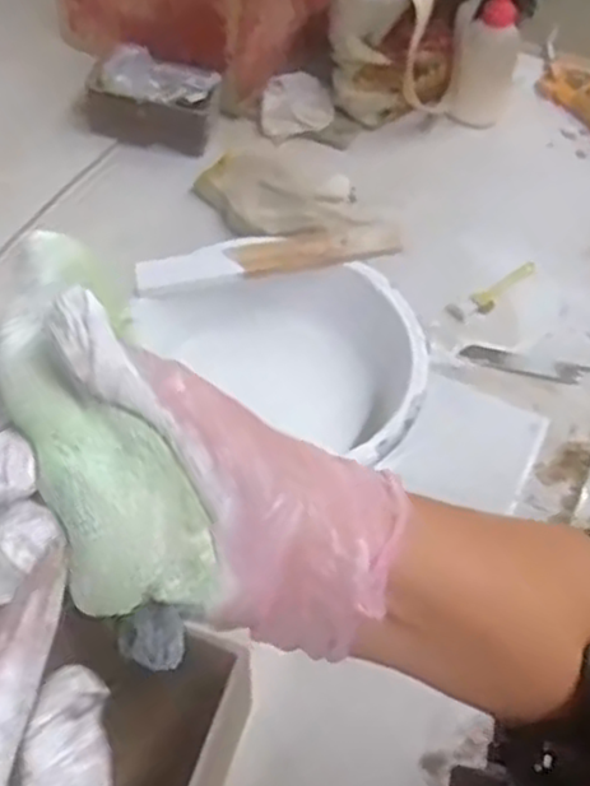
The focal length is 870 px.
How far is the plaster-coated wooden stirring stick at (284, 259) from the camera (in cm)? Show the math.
Edges: (135, 276), (398, 234)
Real span across the view ≈ 20.2 cm
Apparent span = √((398 − 135)² + (276 − 234)²) = 266 px
Distance from the camera = focal length × real span / apparent span = 870 × 20.2 / 266 = 66.1 cm
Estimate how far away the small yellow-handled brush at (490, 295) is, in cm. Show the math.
Edges: (448, 314), (535, 267)
Real span across the view ≈ 8.7 cm
Apparent span = √((535 − 448)² + (314 − 267)²) = 99 px
Distance from the camera = focal length × real span / apparent span = 870 × 8.7 / 99 = 76.5 cm
